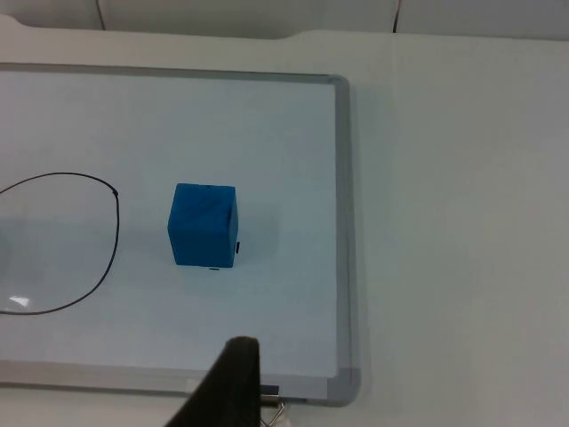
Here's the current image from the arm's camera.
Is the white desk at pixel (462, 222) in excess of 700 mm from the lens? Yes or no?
No.
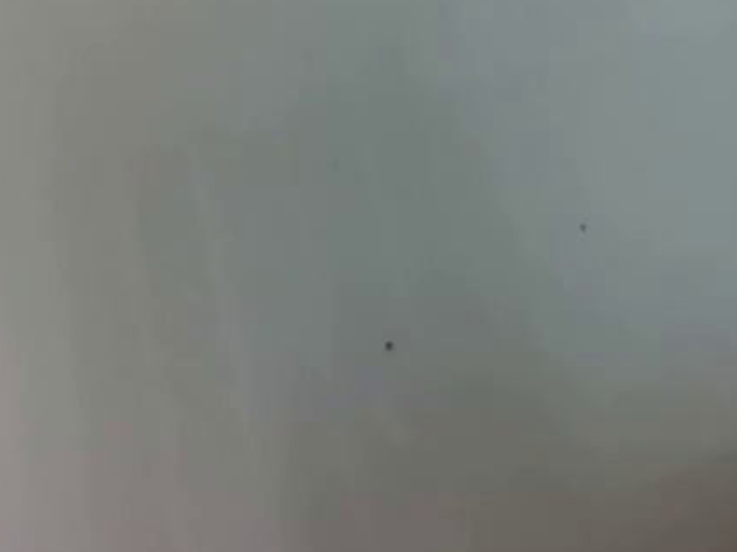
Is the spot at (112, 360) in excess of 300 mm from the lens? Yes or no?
No.
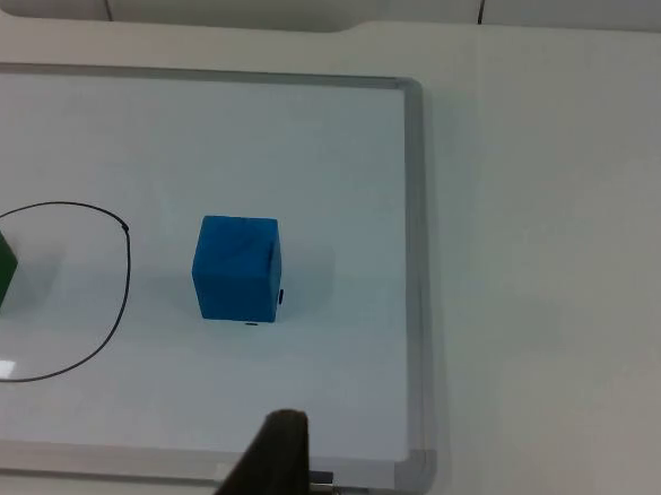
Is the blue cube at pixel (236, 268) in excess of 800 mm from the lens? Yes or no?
No.
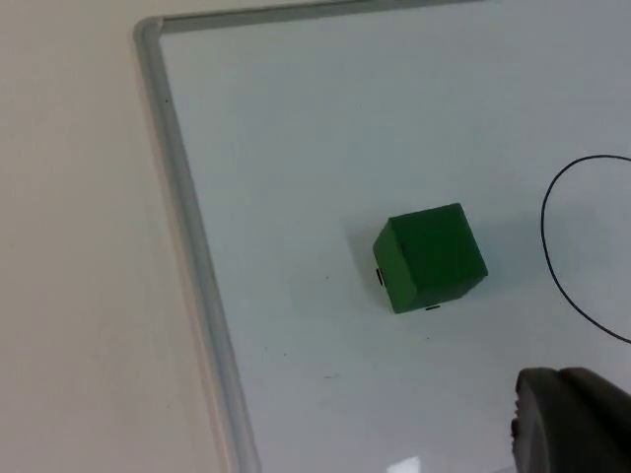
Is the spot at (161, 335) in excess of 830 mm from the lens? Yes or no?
No.
